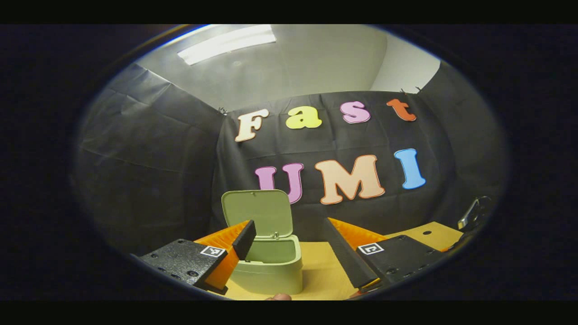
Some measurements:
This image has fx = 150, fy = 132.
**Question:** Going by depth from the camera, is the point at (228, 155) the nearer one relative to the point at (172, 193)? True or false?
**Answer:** false

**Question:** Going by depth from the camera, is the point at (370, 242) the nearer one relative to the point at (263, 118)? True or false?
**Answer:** true

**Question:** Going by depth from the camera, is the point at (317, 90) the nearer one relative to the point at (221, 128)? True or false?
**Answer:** false

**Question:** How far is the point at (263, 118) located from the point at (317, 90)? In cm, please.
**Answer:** Just about 164.3 cm.

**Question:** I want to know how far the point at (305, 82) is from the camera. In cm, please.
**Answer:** 197.9 cm from the camera.

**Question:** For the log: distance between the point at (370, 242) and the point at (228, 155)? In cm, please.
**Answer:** It comes to 105.0 cm.

